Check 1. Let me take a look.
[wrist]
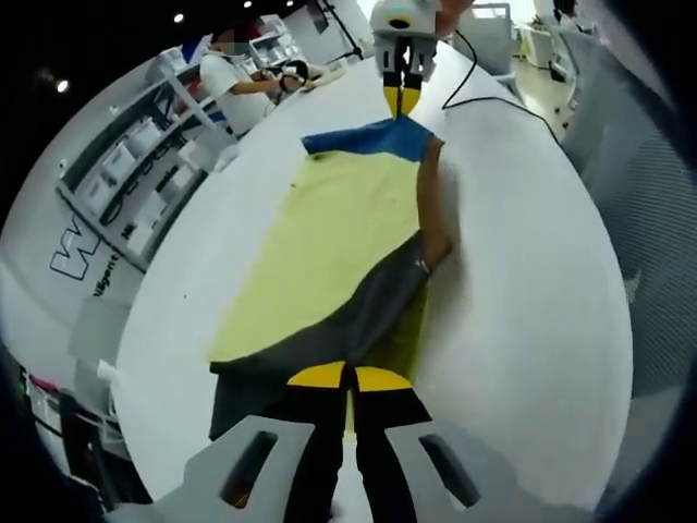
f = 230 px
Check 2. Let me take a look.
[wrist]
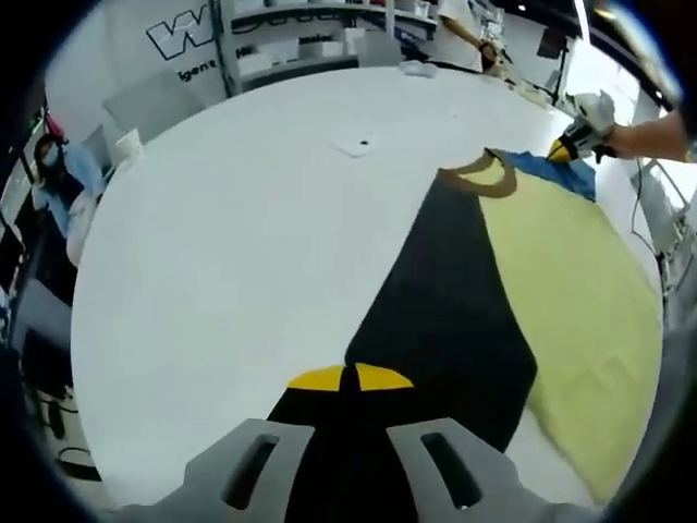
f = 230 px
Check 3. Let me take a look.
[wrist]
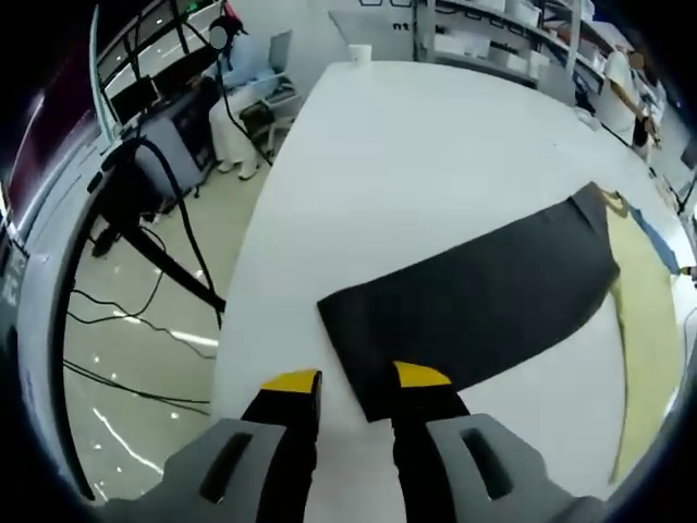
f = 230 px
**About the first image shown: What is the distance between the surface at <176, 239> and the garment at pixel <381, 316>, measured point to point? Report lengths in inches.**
29.5 inches

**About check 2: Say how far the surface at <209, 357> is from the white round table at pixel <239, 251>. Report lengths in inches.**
3.5 inches

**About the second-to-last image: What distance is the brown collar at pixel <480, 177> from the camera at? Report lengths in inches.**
8.7 inches

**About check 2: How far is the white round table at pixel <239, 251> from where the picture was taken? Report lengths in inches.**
6.8 inches

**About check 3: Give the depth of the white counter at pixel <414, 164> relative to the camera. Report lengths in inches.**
9.5 inches

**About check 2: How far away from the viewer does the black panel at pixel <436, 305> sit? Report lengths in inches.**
5.5 inches

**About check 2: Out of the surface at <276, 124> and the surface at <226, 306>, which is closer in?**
The surface at <226, 306>

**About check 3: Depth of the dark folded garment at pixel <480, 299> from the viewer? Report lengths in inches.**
6.0 inches

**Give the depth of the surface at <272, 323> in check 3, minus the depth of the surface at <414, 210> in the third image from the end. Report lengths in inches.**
-1.4 inches

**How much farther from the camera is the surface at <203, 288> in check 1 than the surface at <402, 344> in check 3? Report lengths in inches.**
7.0 inches

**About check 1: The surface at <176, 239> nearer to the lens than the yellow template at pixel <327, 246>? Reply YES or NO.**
NO

